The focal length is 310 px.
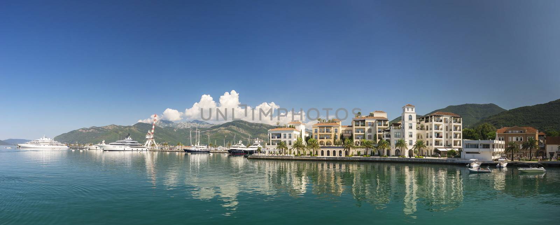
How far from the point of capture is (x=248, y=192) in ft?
117

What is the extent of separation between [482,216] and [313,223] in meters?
14.9

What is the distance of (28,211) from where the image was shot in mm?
26281

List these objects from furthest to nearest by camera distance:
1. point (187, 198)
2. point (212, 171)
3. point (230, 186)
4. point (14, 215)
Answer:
1. point (212, 171)
2. point (230, 186)
3. point (187, 198)
4. point (14, 215)

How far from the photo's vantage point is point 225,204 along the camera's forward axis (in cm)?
2923

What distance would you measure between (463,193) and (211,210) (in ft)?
97.0

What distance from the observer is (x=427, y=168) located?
69.1 meters

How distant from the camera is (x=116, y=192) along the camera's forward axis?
3566 cm

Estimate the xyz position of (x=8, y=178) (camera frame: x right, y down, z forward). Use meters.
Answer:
(-41.98, 10.20, 47.19)

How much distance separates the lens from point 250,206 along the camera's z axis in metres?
28.4

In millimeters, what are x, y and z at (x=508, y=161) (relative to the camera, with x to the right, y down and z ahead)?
(58059, 12502, 77562)

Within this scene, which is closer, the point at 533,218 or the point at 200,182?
the point at 533,218

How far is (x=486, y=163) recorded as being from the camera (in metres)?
77.1

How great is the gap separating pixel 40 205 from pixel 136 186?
12603 millimetres

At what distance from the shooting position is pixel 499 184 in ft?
147

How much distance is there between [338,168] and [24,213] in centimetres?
5665

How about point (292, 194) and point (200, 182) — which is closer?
point (292, 194)

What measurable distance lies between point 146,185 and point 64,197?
981 centimetres

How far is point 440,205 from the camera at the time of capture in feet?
98.6

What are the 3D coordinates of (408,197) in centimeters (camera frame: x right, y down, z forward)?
(1427, 938, 3384)

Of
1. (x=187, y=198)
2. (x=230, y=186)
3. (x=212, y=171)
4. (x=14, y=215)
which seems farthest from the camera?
(x=212, y=171)

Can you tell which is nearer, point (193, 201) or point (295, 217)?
point (295, 217)

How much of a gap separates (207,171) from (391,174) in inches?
1414
